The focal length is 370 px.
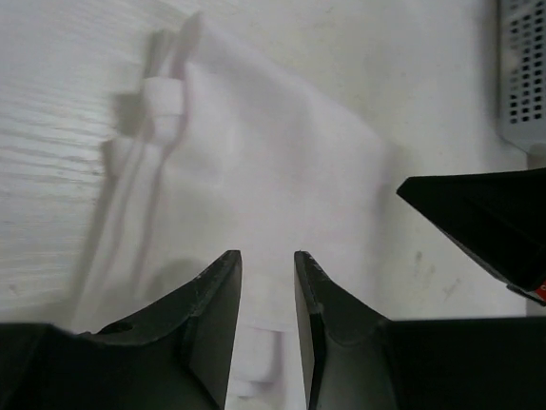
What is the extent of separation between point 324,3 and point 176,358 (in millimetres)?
249

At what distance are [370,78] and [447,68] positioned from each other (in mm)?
150

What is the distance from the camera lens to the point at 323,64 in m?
0.244

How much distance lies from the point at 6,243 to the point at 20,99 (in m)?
0.050

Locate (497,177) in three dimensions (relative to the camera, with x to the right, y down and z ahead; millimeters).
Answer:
(127, -16, 207)

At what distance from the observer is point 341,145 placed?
0.821 ft

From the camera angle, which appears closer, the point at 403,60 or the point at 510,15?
the point at 403,60

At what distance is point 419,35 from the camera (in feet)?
1.109

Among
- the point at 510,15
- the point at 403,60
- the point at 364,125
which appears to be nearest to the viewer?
the point at 364,125

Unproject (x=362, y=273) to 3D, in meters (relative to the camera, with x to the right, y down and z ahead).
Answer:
(0.067, 0.051, 0.271)

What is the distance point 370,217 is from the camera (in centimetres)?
27.8

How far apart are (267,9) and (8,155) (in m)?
0.153

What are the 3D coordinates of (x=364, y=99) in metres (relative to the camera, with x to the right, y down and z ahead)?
(0.068, -0.078, 0.277)

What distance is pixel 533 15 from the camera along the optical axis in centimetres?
44.8

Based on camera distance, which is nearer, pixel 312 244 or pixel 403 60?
pixel 312 244

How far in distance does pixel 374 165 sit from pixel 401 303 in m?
0.122

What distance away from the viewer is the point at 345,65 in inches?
10.28

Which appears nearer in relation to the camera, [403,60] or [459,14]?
[403,60]

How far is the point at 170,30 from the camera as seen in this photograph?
0.171 m

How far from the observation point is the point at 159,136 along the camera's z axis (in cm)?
16.5

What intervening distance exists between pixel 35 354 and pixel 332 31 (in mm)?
262

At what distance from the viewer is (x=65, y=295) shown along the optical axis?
0.138 metres

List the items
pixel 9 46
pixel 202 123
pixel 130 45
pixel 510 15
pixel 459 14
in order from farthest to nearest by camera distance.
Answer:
pixel 510 15 → pixel 459 14 → pixel 202 123 → pixel 130 45 → pixel 9 46
